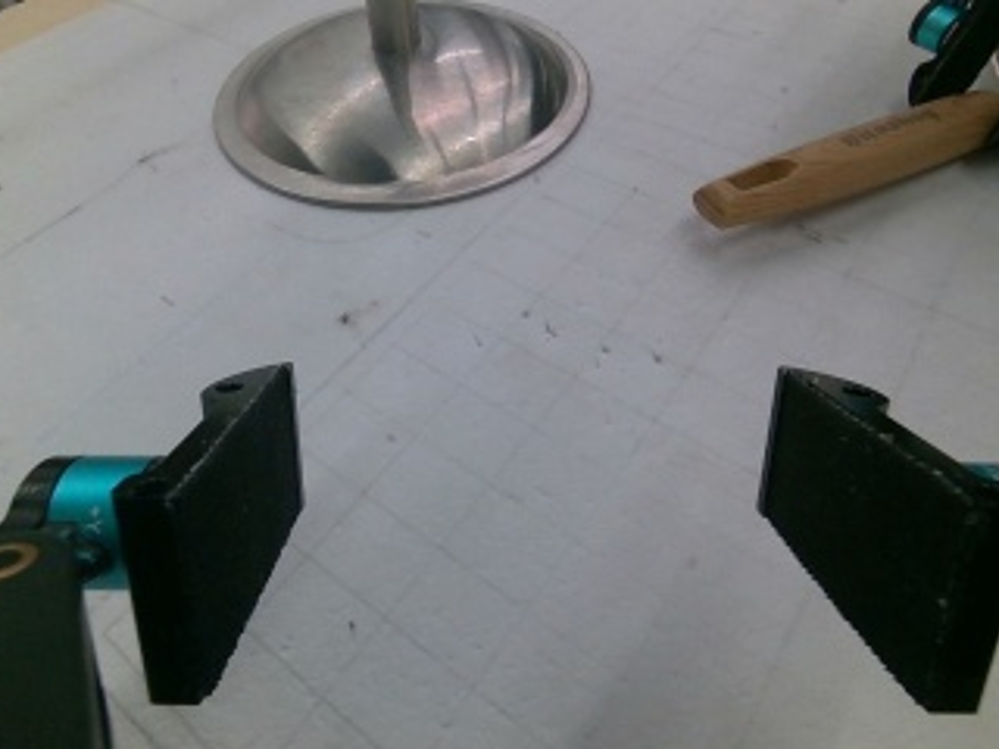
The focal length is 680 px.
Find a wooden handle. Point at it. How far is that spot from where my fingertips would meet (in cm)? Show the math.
Where the fingertips would meet: pixel (527, 411), depth ≈ 11.2 cm
Wooden handle: pixel (894, 148), depth ≈ 21.0 cm
Ahead = object depth − fingertip depth = 21.0 − 11.2 = 9.8 cm
Right of the fingertips ≈ 12.5 cm
Down from the fingertips ≈ -7.7 cm
Total distance = √(ahead² + right² + down²) = √(9.8² + 12.5² + (-7.7)²) = 17.7 cm
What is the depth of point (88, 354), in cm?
19.5
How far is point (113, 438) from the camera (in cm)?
17.7
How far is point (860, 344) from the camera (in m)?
0.185
